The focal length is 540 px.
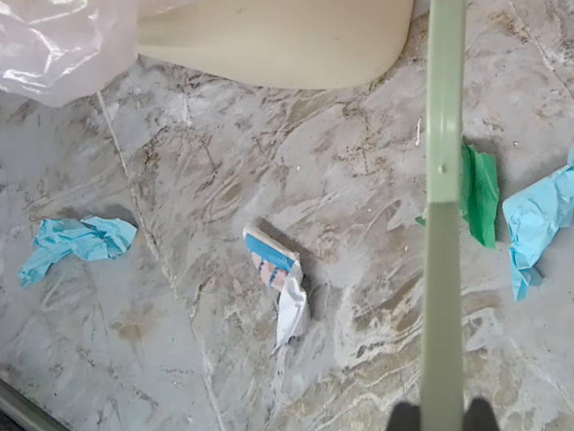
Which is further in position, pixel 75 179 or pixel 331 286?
pixel 75 179

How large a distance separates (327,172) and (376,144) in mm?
48

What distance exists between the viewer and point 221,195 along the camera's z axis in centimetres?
50.1

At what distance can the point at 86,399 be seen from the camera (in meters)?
0.598

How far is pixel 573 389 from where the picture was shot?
29.6 centimetres

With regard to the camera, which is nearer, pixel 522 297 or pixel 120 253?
pixel 522 297

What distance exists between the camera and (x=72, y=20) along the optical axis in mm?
206

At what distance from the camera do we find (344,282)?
1.344 feet

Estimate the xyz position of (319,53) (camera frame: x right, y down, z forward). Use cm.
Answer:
(2.0, -9.5, 33.5)

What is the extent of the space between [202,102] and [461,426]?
47.2 cm

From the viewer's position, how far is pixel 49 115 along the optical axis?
692 mm

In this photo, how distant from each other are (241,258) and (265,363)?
7.9 cm

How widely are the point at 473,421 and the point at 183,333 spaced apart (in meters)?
0.449

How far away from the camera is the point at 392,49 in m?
0.369

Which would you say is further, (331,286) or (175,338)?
(175,338)

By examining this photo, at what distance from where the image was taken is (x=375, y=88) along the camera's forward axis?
0.400 metres

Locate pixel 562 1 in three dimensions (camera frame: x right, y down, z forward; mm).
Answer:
(176, -129, 304)

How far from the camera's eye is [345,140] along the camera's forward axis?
0.415 m

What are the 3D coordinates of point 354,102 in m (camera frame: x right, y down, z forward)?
(0.052, -0.081, 0.413)

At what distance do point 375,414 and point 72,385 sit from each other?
0.338 meters

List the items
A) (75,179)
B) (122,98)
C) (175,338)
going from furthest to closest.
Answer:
(75,179) → (122,98) → (175,338)

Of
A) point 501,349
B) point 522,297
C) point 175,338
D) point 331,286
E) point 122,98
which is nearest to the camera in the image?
point 522,297

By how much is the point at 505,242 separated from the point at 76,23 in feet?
0.830
